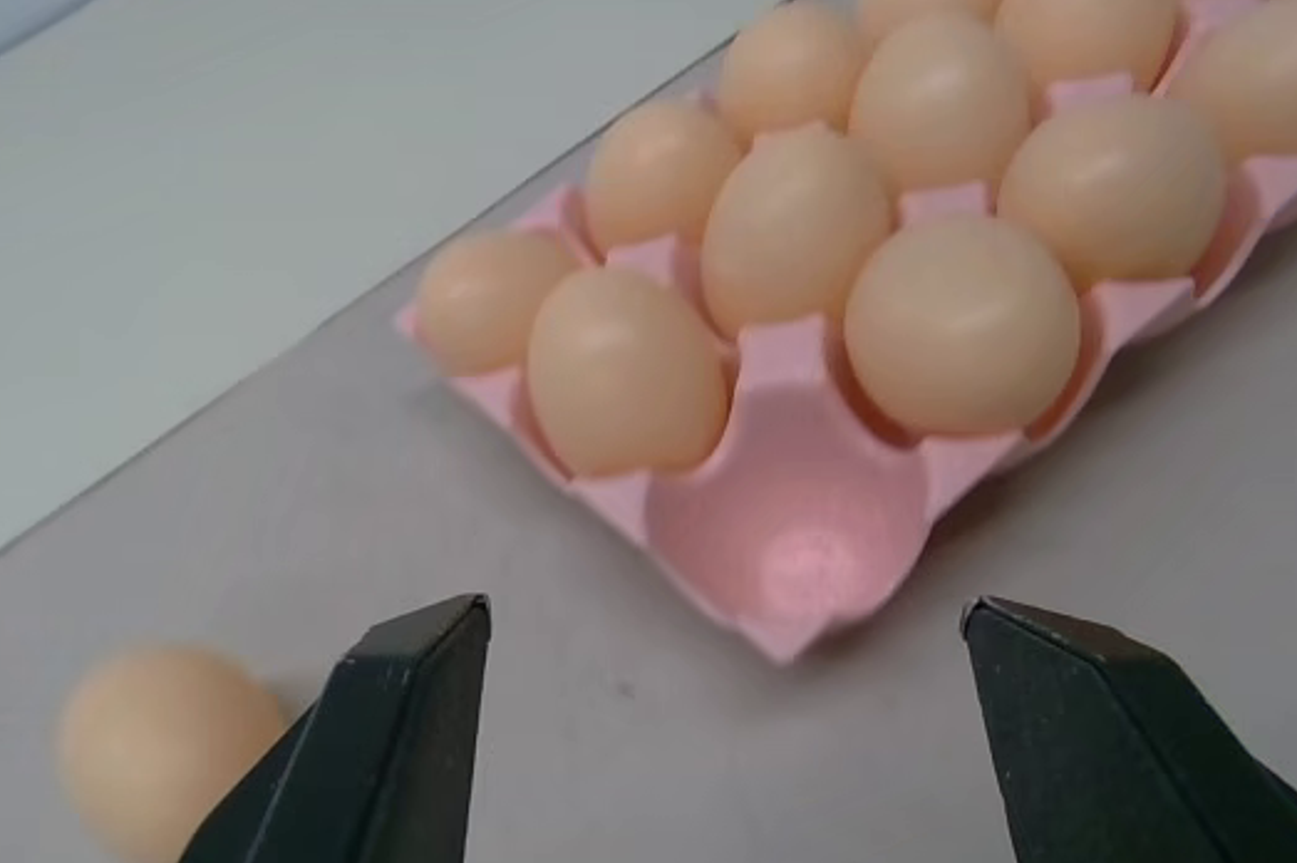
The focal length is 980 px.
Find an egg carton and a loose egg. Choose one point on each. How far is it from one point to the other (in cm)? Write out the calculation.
Egg carton: pixel (797, 539), depth ≈ 18.2 cm
Loose egg: pixel (159, 742), depth ≈ 16.6 cm
Gap in the image plane ≈ 11.7 cm
Depth gap = 18.2 - 16.6 = 1.6 cm
Total distance = sqrt(gap in the image plane^2 + depth gap^2) = sqrt(11.7^2 + 1.6^2) = 11.8 cm
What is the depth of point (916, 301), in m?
0.162
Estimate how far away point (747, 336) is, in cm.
18.6
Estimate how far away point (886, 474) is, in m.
0.177
